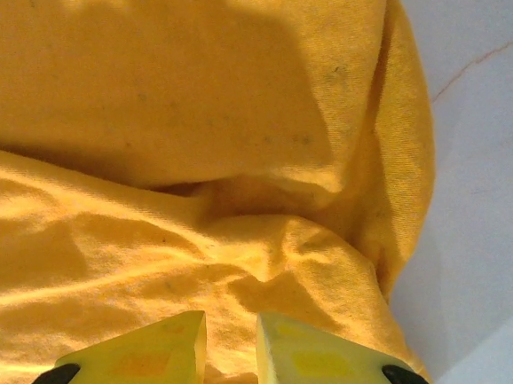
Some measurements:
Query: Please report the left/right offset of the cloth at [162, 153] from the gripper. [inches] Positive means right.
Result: -1.2
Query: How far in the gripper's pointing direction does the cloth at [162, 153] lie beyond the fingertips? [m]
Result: 0.072
